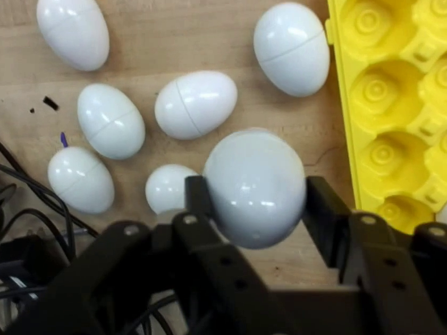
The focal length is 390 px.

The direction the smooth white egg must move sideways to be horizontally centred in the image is right.
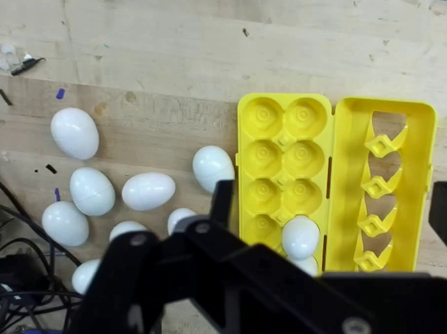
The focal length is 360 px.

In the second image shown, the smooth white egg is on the right.
